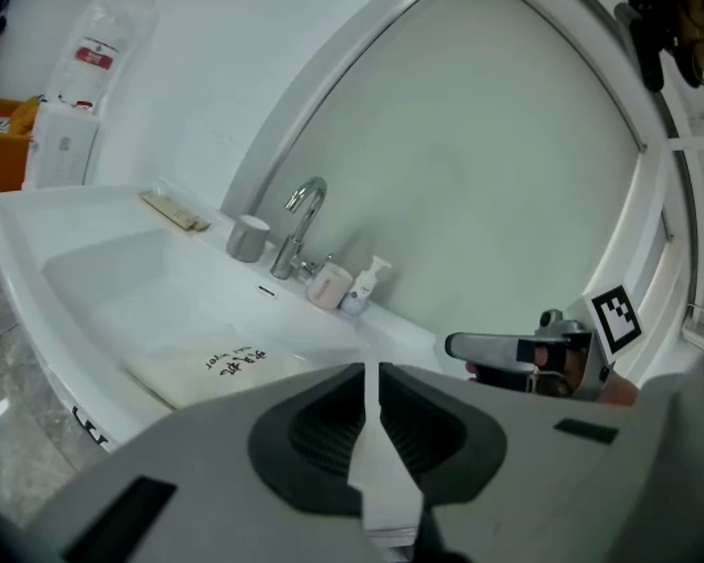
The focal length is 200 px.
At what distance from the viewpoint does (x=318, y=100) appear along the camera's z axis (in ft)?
1.776

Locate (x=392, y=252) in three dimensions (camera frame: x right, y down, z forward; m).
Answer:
(0.141, -0.100, 0.684)

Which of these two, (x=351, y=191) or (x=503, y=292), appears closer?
(x=351, y=191)

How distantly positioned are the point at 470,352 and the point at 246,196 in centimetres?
72.7

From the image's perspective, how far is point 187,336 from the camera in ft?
1.164

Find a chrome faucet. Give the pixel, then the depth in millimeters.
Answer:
(300, 226), 458 millimeters

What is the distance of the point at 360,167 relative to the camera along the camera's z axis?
1.996 ft

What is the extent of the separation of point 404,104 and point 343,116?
21.9cm

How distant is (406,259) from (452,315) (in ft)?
1.007

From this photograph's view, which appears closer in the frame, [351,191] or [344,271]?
[344,271]

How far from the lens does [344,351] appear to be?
0.497m

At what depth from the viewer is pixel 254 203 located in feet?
2.130

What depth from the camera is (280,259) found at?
1.581 ft

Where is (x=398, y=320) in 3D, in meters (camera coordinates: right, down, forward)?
(0.142, 0.124, 0.611)

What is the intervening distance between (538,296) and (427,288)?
1.860ft

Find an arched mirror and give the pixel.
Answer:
(471,170)

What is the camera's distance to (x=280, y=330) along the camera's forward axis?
478 mm

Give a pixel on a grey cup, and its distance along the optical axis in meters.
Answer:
(247, 239), 0.431 meters

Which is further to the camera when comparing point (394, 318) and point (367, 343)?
point (394, 318)

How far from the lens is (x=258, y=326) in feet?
1.547
